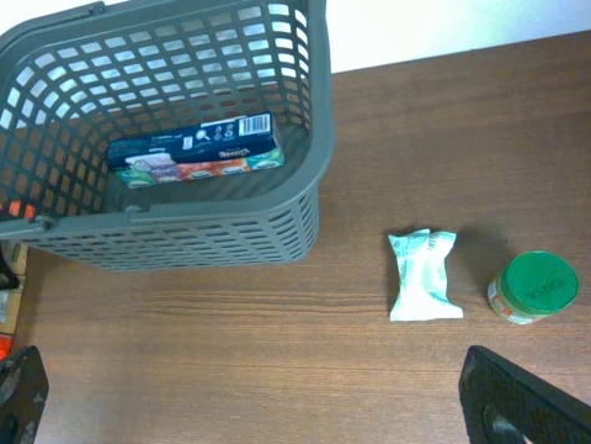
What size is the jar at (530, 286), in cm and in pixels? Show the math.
True size ≈ 9.1 cm
Edge pixels: (492, 306), (570, 267)
Apparent size = √((570 - 492)² + (306 - 267)²) = 87 px
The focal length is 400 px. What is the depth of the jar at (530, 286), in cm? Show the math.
Distance = focal length × true size / apparent size = 400 × 9.1 / 87 = 41.8 cm
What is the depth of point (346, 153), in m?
0.636
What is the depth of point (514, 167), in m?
0.558
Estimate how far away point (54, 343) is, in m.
0.635
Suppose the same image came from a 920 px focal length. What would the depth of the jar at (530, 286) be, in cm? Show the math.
Distance = focal length × true size / apparent size = 920 × 9.1 / 87 = 96.2 cm
